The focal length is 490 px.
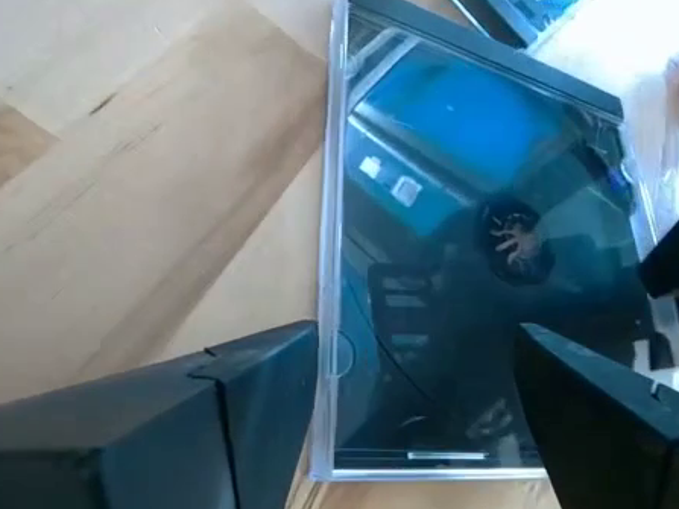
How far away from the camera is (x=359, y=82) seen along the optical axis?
0.479ft

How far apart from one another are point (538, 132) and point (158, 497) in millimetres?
161

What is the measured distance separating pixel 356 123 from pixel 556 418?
0.093m

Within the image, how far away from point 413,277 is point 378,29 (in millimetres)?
83

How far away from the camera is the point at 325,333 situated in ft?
0.379

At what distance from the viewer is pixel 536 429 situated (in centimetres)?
9.1

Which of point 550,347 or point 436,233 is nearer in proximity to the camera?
point 550,347

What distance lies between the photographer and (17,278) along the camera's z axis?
0.091 metres

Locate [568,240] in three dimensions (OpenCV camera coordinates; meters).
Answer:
(0.074, -0.004, 0.153)

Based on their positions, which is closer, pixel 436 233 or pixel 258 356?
pixel 258 356

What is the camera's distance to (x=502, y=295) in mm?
138

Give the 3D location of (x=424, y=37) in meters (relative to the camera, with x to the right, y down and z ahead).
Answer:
(0.028, -0.071, 0.157)

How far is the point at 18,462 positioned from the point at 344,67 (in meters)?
0.133

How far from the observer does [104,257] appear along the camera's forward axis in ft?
0.323

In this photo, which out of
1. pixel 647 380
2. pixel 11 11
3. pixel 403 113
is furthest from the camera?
pixel 403 113

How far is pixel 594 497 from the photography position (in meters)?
0.071

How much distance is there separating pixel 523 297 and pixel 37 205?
0.402 feet

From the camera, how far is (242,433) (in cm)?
6.4

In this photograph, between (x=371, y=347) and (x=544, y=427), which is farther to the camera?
(x=371, y=347)

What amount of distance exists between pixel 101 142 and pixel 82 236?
0.021m

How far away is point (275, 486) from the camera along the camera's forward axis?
0.076 metres

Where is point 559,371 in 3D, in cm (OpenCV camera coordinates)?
(3.7, 2.0, 8.0)

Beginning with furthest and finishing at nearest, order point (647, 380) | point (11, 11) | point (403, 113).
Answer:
point (403, 113), point (11, 11), point (647, 380)
